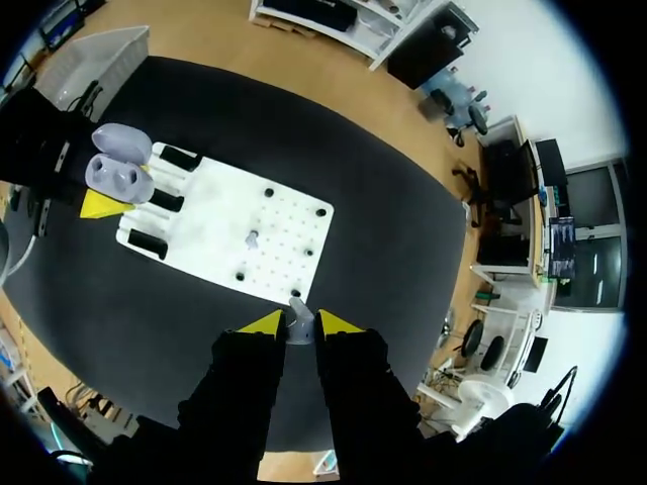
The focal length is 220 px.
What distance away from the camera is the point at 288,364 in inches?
11.46

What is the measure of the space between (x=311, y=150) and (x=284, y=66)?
1.30m

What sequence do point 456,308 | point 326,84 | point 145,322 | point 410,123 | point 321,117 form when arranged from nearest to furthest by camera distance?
1. point 145,322
2. point 321,117
3. point 326,84
4. point 410,123
5. point 456,308

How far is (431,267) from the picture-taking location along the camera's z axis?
39.8 cm

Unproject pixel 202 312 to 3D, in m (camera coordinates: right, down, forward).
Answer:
(-0.148, 0.107, 0.258)

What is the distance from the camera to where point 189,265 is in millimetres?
252

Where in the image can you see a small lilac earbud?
(298, 321)

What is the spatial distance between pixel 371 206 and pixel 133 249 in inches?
14.95

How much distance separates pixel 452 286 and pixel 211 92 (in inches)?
25.39

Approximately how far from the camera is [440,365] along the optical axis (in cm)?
149.6

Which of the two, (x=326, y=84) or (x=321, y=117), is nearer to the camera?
(x=321, y=117)

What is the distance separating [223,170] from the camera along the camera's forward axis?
273 millimetres

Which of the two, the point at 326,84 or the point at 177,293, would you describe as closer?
the point at 177,293

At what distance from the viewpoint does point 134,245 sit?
207 millimetres

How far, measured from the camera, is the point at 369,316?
340 millimetres

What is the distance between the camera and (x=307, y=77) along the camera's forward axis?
1.16 meters

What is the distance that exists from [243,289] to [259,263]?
0.140 ft

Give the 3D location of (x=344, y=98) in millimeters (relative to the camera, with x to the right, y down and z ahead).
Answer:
(239, -942, 1236)
